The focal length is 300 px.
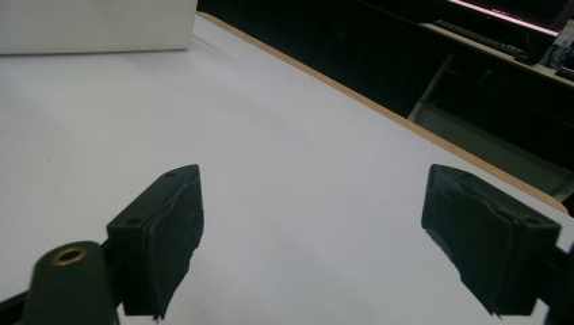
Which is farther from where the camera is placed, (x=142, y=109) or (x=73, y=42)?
(x=73, y=42)

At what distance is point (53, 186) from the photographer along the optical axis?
18.5 cm

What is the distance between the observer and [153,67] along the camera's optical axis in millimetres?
354

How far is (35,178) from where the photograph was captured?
0.186 m

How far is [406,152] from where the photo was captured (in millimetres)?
371

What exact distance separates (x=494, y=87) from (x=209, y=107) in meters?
1.740

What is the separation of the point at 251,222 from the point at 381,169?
6.75 inches

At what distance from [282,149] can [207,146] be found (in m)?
0.073

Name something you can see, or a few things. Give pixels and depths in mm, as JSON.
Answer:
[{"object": "bin", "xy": [94, 26], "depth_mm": 315}]

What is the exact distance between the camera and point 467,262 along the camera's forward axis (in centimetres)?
7.8

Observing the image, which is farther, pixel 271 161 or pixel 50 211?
pixel 271 161

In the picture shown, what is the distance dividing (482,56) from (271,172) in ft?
3.342

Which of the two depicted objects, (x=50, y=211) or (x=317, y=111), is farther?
(x=317, y=111)

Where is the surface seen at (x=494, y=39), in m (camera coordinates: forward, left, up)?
(1.374, -0.981, 0.576)

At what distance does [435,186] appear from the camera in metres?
0.089

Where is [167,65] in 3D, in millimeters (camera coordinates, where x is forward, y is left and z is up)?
(369, 150, 122)

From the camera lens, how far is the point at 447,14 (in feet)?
4.805

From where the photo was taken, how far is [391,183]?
30.3 centimetres
